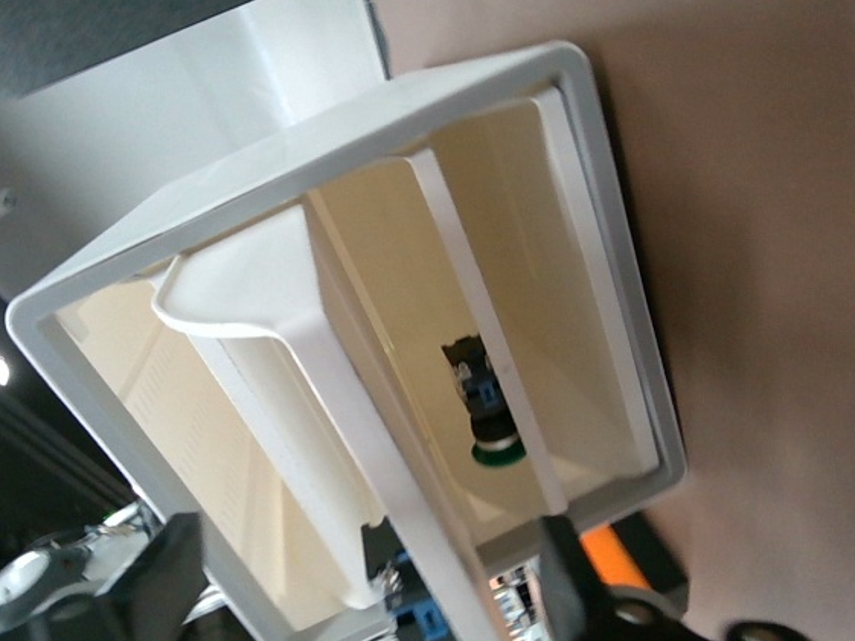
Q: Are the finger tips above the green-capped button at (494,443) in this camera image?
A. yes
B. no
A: B
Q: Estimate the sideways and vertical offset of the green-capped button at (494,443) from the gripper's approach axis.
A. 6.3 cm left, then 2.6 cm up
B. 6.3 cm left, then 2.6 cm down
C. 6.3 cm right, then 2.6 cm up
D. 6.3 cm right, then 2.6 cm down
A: D
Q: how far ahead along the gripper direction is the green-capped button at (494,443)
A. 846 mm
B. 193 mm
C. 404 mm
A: B
